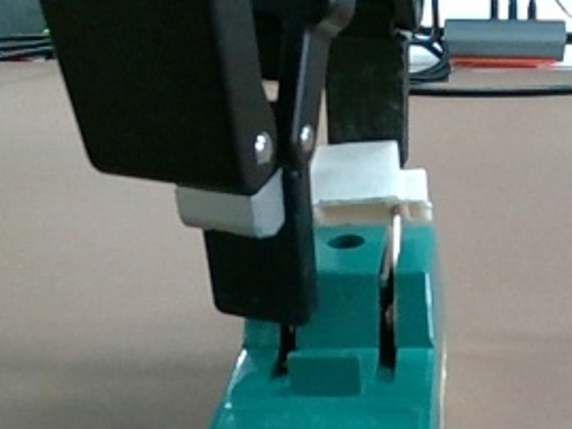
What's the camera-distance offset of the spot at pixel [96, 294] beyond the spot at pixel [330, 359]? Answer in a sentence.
Relative to the camera, the spot at pixel [96, 294] is deeper than the spot at pixel [330, 359] by 12.2 cm.
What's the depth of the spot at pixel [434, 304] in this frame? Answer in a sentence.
The z-distance from the camera to the spot at pixel [434, 304] is 18.4 cm.
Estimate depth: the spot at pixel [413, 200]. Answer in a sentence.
Relative to the camera, the spot at pixel [413, 200] sits at a depth of 20.3 cm.
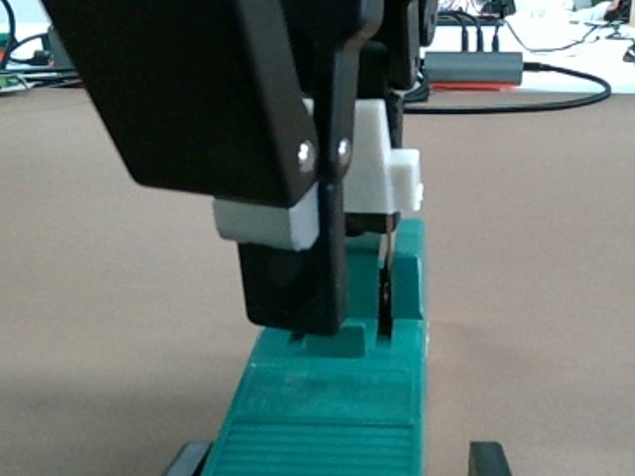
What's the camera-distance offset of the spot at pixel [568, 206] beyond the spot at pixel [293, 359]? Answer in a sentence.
Relative to the camera, the spot at pixel [568, 206] is deeper than the spot at pixel [293, 359] by 16.3 cm.
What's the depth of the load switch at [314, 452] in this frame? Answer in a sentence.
The z-distance from the camera to the load switch at [314, 452] is 13.8 cm.
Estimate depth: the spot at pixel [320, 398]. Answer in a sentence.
Relative to the camera, the spot at pixel [320, 398] sits at a depth of 15.3 cm.
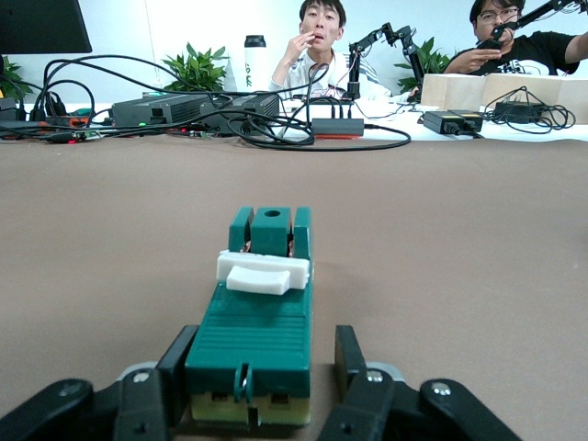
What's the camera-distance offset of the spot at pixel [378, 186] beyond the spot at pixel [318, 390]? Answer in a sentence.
Relative to the camera, the spot at pixel [378, 186] is deeper than the spot at pixel [318, 390] by 23.6 cm.
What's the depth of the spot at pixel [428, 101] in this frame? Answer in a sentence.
The z-distance from the camera to the spot at pixel [428, 101] is 104.0 cm.
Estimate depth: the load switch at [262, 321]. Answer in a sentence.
Relative to the camera, the load switch at [262, 321] sits at a depth of 14.3 cm.
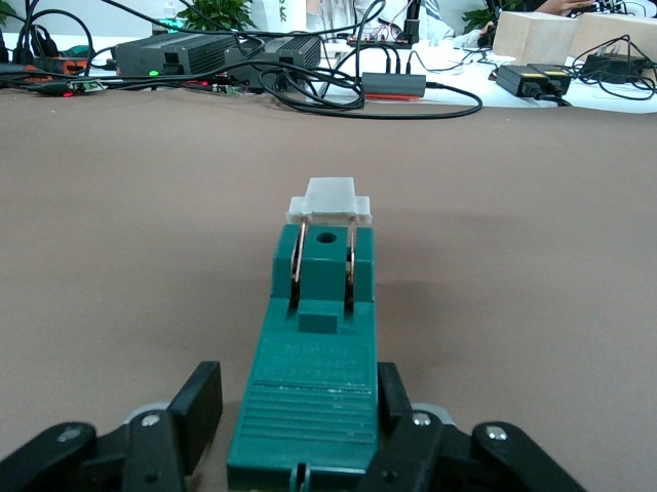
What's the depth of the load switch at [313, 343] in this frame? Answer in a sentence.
The z-distance from the camera to the load switch at [313, 343] is 14.5 cm.
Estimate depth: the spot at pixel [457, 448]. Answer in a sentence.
Relative to the camera, the spot at pixel [457, 448] sits at a depth of 10.7 cm.
